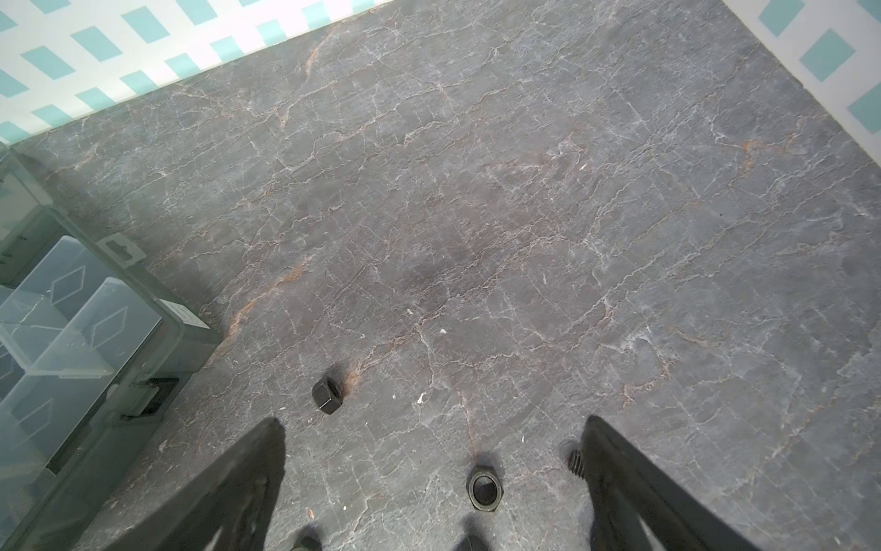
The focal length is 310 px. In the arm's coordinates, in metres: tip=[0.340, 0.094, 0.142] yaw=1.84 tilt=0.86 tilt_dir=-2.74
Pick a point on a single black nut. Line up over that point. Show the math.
Single black nut: at (484, 491)
Spot straight below the gripper: (459, 414)
Offset right in the image: about 0.015 m
Offset up in the image: about -0.040 m
Image right, in the arm's axes = (cos(yaw), sin(yaw)) = (cos(1.84), sin(1.84)) = (-0.266, 0.964)
Image up, in the arm's axes = (-sin(yaw), cos(yaw)) = (-0.964, -0.266)
Move = offset right * image right + offset up * image up = 0.015 * (-0.266, 0.964) + (-0.040) * (-0.964, -0.266) = (0.035, 0.025) m
Goal = tip + move = (0.340, 0.094) + (0.035, 0.025) = (0.375, 0.119) m
Length of the move = sqrt(0.035^2 + 0.025^2) = 0.043 m
Lined up before moving (within 0.02 m)? 0.043 >= 0.02, so no
